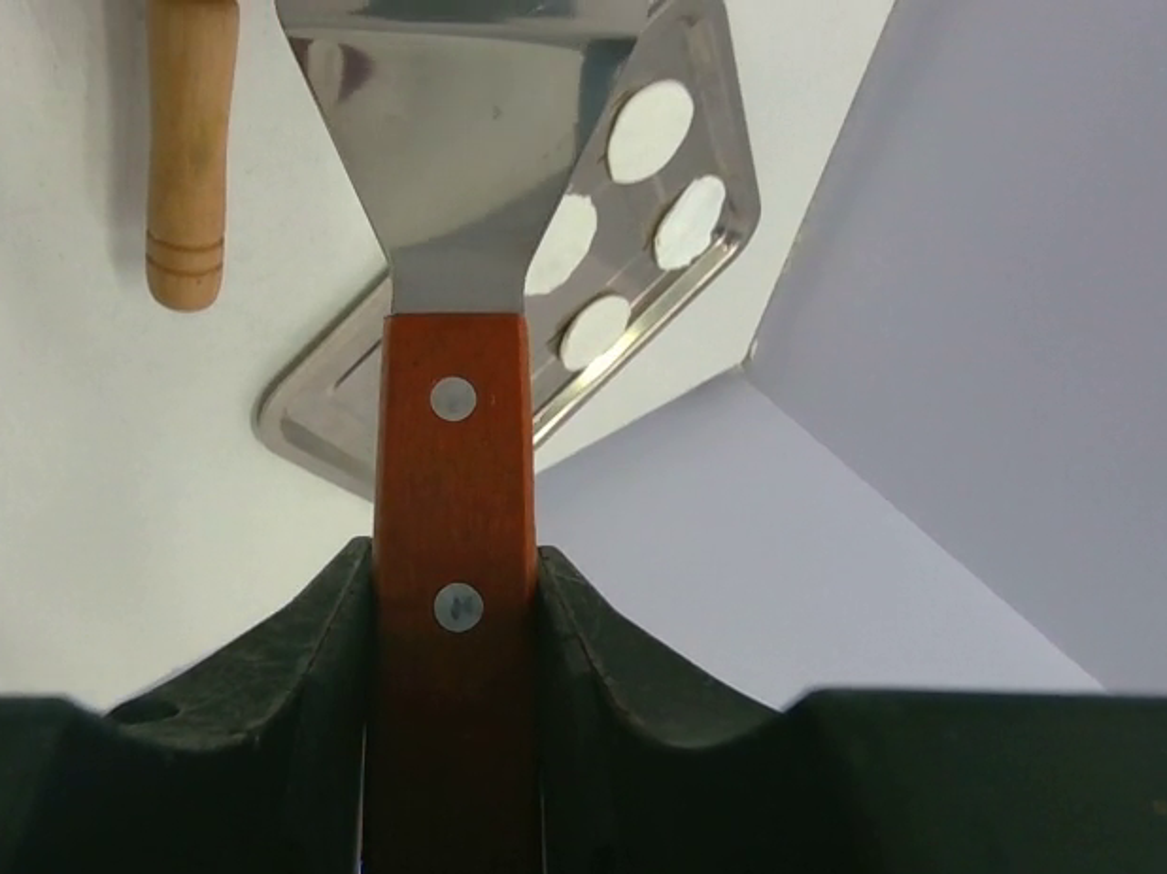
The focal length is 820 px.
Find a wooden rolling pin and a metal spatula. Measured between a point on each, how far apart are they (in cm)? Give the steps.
Wooden rolling pin: pixel (182, 93), depth ~ 27.0 cm
Metal spatula: pixel (459, 84), depth ~ 11.5 cm
Gap across the image ~ 11.5 cm
Depth gap = 27.0 - 11.5 = 15.5 cm
Straight-line distance = sqrt(gap across the image**2 + depth gap**2) = sqrt(11.5**2 + 15.5**2) = 19.3 cm
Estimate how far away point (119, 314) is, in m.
0.364
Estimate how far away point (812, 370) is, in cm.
77.3
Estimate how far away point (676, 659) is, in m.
0.089
